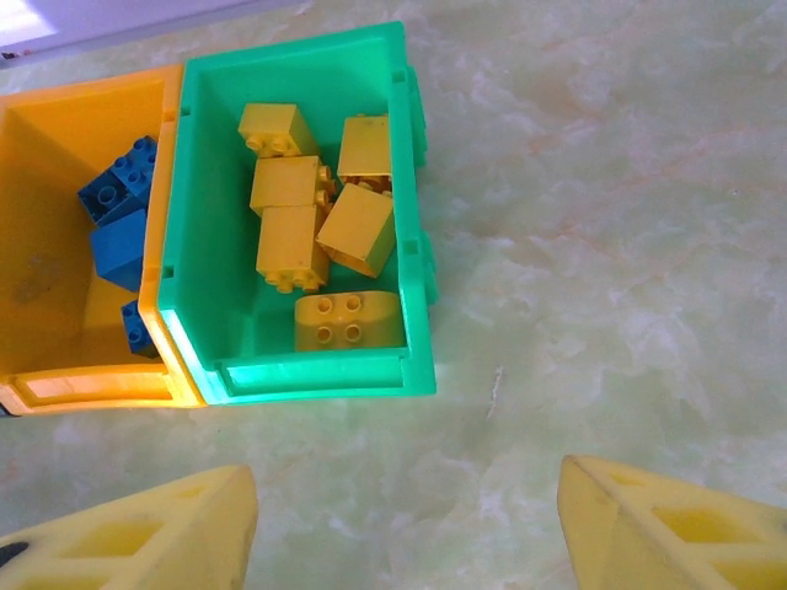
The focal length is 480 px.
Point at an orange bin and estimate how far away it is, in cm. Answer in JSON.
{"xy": [67, 359], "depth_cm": 29.5}
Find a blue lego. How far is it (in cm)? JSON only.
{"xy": [140, 343], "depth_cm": 27.4}
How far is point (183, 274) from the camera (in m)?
0.221
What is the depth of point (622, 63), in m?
0.296
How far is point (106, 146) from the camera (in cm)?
30.3
